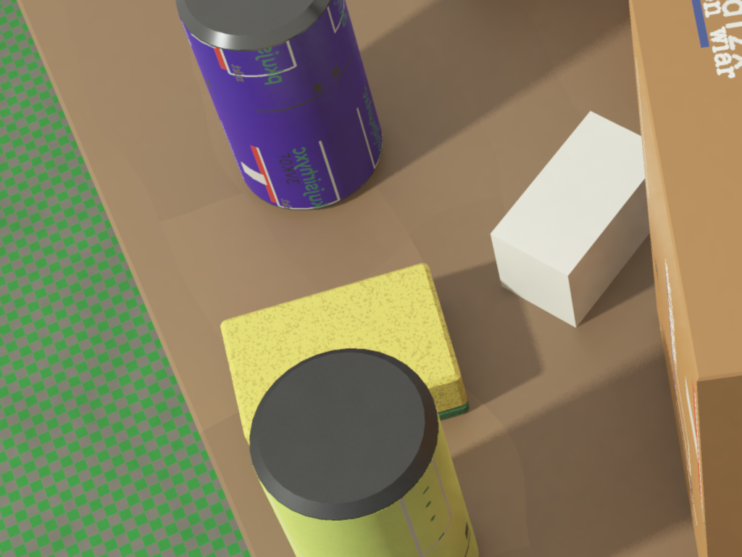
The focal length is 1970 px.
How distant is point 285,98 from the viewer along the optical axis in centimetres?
80.0

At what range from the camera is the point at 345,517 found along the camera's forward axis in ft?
2.160

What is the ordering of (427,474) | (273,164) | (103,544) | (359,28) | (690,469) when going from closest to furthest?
(427,474) < (690,469) < (273,164) < (359,28) < (103,544)

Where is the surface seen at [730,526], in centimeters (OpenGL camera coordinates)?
(11.9, -8.2, -65.2)

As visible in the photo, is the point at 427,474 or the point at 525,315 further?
the point at 525,315

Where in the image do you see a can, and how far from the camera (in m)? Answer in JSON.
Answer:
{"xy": [359, 460], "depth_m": 0.664}

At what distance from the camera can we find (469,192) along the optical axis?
2.833ft

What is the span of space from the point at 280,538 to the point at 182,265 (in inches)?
5.63

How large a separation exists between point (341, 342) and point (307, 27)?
12.7cm

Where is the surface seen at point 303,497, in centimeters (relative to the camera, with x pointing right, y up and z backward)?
(-2.3, -7.3, -66.1)

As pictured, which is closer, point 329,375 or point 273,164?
point 329,375

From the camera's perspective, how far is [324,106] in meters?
0.815

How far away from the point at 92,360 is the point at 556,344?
1139 mm

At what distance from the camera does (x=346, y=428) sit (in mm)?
672

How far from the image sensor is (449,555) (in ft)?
2.356

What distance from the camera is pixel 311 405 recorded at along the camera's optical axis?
2.227 feet

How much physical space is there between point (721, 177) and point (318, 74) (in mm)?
239

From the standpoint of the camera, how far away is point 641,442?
2.578 feet
